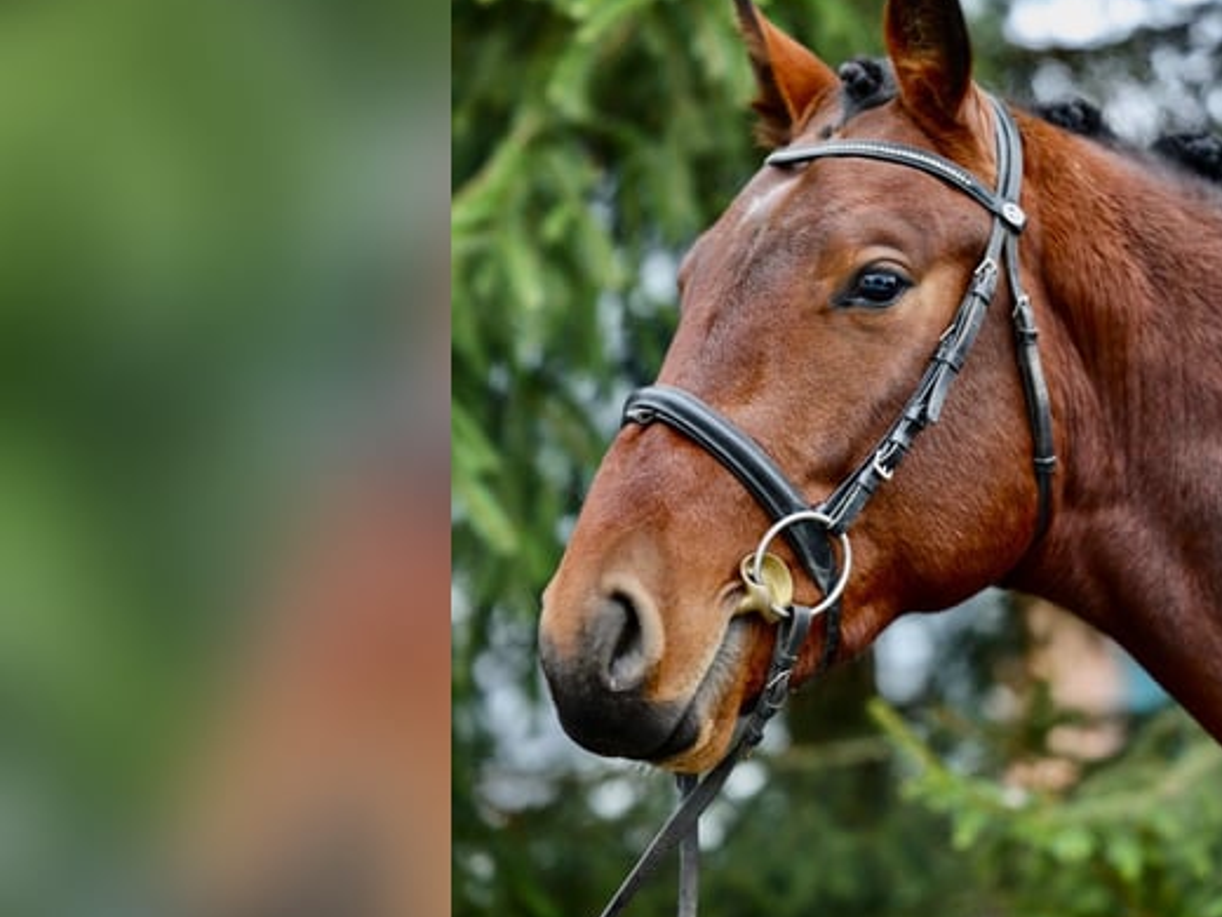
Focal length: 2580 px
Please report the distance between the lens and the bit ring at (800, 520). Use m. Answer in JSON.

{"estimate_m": 1.92}

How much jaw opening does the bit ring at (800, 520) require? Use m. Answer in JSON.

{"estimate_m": 0.07}

